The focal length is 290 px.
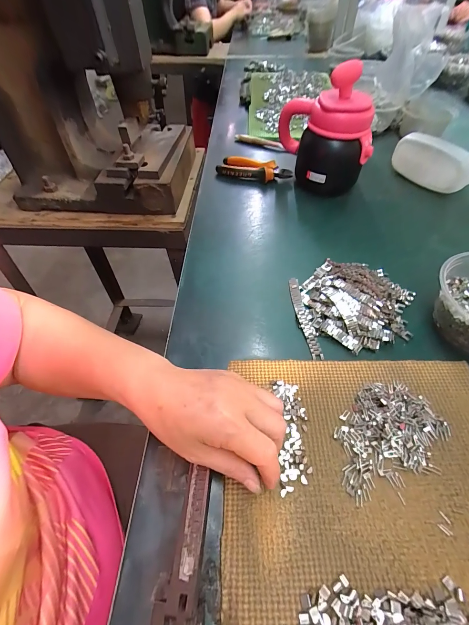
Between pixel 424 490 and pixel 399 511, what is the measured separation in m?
0.030

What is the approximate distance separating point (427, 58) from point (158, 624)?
0.951m

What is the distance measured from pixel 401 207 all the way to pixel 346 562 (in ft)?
1.714

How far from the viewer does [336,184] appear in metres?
0.537

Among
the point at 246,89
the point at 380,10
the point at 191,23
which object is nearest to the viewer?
the point at 246,89

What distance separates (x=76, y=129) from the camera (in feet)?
1.614

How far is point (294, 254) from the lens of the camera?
445 millimetres

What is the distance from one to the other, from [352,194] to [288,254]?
0.206m

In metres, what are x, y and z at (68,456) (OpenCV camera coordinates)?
(-0.197, 0.171, 0.341)

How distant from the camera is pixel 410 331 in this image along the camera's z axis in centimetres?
35.4

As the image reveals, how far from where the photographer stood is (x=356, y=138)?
18.10 inches

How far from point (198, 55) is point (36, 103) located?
1.198 metres

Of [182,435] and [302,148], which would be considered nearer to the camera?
[182,435]

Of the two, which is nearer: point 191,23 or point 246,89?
point 246,89

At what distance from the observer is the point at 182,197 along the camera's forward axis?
0.539 meters

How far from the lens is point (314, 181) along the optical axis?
0.520 m

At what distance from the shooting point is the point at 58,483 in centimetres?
30.6

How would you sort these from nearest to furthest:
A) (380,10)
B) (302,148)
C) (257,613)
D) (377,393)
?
1. (257,613)
2. (377,393)
3. (302,148)
4. (380,10)

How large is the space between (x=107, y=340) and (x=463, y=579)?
0.348 meters

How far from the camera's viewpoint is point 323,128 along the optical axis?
460mm

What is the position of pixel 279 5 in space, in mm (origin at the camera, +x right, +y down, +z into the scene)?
(268, -1850, 1729)

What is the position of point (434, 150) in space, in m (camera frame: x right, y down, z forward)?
(0.344, -0.279, 0.494)

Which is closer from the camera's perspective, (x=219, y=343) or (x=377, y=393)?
(x=377, y=393)
